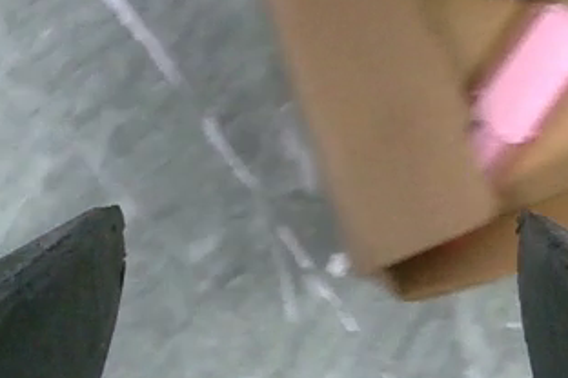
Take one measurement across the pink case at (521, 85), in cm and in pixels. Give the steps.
Physical size ≈ 2.2 cm
Edges: (497, 67), (553, 108)
Apparent size = sqrt((553 - 497)^2 + (108 - 67)^2) = 69 px
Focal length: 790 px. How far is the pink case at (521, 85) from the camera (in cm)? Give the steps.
Distance = focal length * physical size / apparent size = 790 * 2.2 / 69 = 25.2 cm
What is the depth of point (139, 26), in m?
0.253
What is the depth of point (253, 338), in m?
0.244
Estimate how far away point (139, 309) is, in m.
0.241
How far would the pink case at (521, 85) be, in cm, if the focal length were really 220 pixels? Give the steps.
Distance = focal length * physical size / apparent size = 220 * 2.2 / 69 = 7.0 cm
